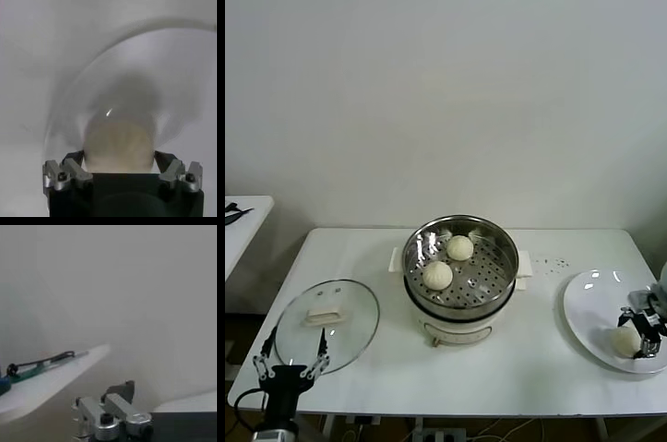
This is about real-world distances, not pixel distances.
The distance separating the spot at pixel <153, 294> and the spot at pixel <142, 374> is roughly 23 centimetres.
Relative to the camera, the spot at pixel <169, 344> sits at a depth of 75 centimetres.
The distance from the camera to the spot at pixel <36, 400> comes out to 43 centimetres.
